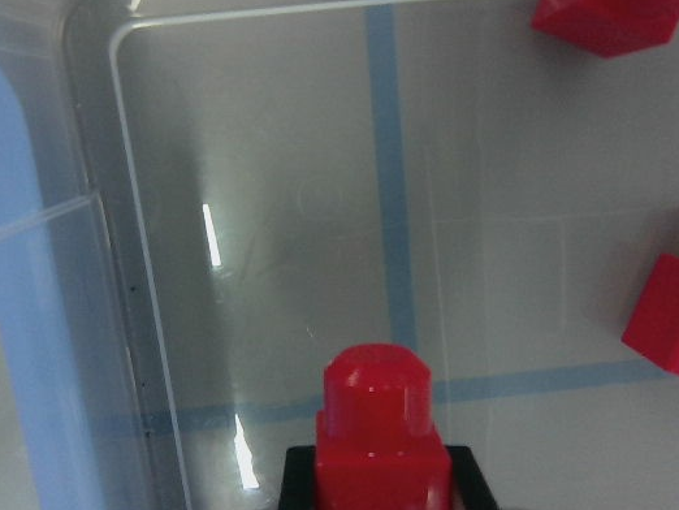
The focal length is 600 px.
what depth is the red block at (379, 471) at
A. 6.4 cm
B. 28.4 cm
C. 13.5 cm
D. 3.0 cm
C
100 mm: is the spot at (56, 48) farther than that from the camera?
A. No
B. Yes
B
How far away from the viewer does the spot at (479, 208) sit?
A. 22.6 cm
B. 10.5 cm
A
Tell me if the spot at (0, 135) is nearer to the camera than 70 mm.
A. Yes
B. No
B
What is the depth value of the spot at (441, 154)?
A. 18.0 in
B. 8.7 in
B
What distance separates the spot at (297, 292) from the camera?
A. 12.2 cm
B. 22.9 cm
B
